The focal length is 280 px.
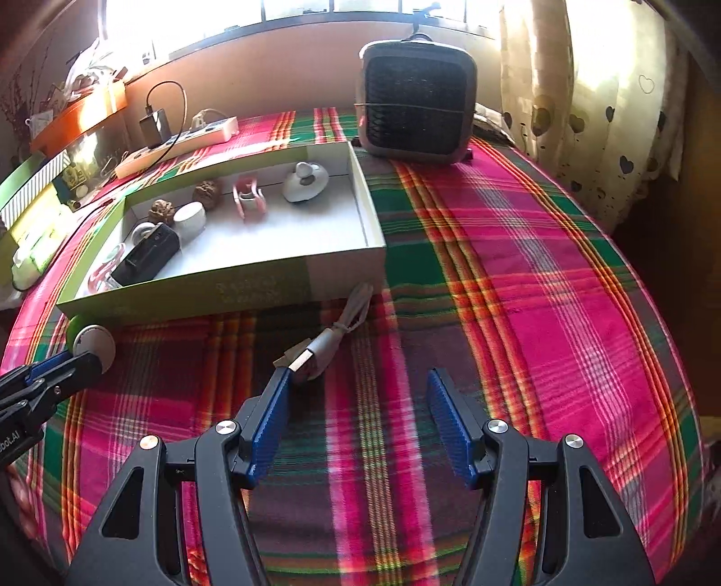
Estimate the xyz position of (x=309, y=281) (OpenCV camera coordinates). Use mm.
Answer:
(-24, -10, 136)

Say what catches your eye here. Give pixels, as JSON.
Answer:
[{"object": "cable", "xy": [331, 336]}]

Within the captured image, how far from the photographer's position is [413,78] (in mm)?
186

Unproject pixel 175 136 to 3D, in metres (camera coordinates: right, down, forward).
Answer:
(-0.331, -0.300, 0.354)

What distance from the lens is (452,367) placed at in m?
0.128

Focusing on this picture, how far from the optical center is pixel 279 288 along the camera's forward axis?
13.7 centimetres

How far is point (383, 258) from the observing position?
133 millimetres

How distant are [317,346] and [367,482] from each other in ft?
0.210

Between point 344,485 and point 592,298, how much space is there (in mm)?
202

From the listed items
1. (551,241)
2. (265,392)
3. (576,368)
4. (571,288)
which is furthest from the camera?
(551,241)

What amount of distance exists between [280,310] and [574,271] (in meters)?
0.214

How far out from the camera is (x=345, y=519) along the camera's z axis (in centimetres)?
8.7

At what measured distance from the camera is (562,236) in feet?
0.628

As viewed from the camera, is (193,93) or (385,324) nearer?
(385,324)

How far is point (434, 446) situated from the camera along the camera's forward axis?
0.345 ft

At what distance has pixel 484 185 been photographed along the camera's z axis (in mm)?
237

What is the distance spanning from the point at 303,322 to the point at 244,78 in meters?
0.584

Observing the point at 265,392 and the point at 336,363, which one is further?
the point at 336,363
